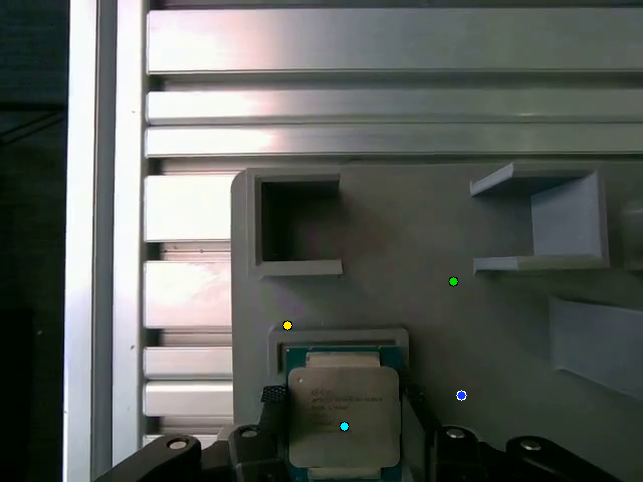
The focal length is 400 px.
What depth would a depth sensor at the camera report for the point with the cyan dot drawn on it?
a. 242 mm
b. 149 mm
b. 149 mm
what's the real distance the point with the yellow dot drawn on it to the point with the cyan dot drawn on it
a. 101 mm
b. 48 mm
b. 48 mm
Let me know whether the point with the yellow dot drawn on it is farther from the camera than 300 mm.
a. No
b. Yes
a. No
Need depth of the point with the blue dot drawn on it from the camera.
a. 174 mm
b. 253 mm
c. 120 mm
a. 174 mm
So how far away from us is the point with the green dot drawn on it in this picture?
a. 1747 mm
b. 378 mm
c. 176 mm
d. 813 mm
c. 176 mm
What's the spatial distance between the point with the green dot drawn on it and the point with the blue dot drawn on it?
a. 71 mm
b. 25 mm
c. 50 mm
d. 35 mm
c. 50 mm
